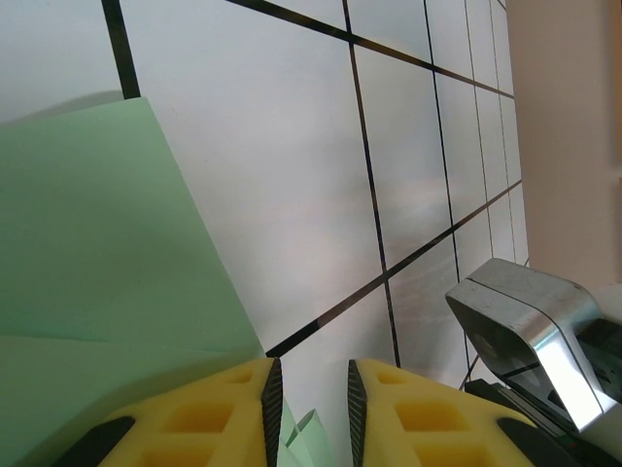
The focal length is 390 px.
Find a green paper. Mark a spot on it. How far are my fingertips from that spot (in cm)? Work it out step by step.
Where the fingertips would meet: pixel (314, 375), depth ≈ 9.4 cm
Green paper: pixel (109, 255), depth ≈ 7.6 cm
Ahead = object depth - fingertip depth = 7.6 - 9.4 = -1.8 cm
Right of the fingertips ≈ -4.1 cm
Down from the fingertips ≈ -3.0 cm
Distance = sqrt(ahead^2 + right^2 + down^2) = sqrt((-1.8)^2 + (-4.1)^2 + (-3.0)^2) = 5.4 cm
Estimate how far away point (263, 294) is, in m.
0.109
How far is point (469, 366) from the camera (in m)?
0.264
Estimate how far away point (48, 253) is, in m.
0.067
